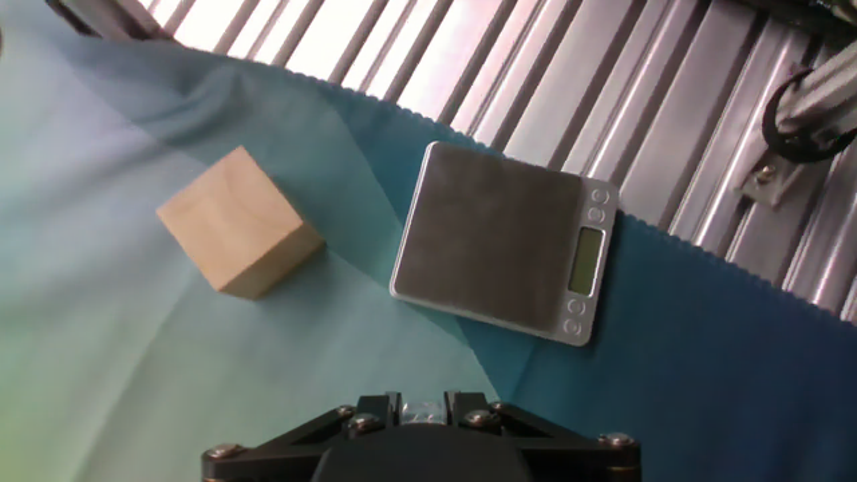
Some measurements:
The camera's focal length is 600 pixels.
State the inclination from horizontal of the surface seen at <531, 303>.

~2 deg.

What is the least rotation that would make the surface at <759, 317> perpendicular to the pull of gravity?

~1 deg.

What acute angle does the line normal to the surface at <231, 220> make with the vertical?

~0 deg.

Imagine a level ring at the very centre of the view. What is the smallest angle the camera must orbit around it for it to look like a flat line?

~78 deg.

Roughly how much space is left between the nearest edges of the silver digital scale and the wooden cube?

~4.6 centimetres.

